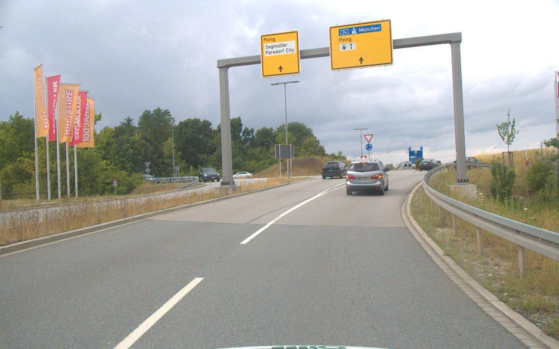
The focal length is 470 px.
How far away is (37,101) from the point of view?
1142 inches

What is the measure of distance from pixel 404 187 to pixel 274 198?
9.01 m

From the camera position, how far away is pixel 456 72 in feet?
71.4

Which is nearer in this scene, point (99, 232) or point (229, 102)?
point (99, 232)

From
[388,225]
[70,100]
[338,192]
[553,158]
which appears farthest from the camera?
[70,100]

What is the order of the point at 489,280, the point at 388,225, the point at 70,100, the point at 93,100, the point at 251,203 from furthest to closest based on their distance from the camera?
the point at 93,100
the point at 70,100
the point at 251,203
the point at 388,225
the point at 489,280

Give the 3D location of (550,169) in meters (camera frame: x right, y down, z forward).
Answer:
(19.04, -0.16, 33.59)

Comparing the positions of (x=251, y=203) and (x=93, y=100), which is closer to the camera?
(x=251, y=203)

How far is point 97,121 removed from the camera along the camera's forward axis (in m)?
45.4

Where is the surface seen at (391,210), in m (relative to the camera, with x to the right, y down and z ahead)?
(3.59, 1.23, 15.74)

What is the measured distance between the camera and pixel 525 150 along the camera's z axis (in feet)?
223

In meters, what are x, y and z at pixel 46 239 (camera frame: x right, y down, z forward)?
(-4.67, 1.27, 9.24)

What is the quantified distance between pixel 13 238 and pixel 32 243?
1.89 ft

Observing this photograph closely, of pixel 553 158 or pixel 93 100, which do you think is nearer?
pixel 553 158

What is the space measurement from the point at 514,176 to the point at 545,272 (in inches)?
1082

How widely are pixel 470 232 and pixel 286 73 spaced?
48.1 ft

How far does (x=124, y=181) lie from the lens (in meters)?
58.5

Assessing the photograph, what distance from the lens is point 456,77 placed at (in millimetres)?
21752

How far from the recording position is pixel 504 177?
3095 centimetres

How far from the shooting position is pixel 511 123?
38.6 metres

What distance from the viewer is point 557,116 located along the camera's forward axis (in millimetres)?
34599

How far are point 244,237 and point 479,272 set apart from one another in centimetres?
508

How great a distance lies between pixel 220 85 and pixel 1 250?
17.5 m
